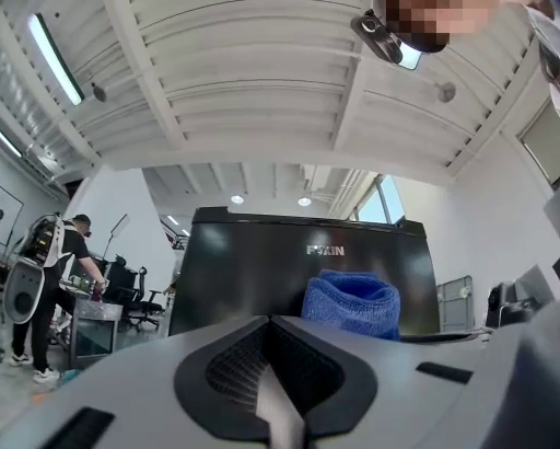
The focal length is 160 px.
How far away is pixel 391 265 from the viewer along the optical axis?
215mm

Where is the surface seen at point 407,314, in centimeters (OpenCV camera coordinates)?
(18.1, 12.3, 18.3)

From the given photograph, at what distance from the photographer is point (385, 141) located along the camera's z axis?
181.7 cm

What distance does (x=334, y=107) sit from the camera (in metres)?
1.56

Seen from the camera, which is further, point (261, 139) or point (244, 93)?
point (261, 139)

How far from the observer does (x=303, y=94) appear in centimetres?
146.6

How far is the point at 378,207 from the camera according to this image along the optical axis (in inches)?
183.62

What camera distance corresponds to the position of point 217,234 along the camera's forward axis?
232mm

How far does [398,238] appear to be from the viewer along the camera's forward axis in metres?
0.24

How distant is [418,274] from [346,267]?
0.13 meters

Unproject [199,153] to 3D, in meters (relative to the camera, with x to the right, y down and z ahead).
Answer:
(-0.991, -0.900, 1.862)

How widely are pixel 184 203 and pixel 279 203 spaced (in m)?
3.78

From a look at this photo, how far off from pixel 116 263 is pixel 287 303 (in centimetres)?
341.4

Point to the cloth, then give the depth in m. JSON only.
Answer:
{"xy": [352, 302], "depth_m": 0.100}

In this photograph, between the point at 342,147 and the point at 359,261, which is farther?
the point at 342,147

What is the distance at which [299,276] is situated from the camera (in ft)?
0.67

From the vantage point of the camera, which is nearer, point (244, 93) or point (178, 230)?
point (244, 93)

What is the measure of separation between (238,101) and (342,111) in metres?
1.07
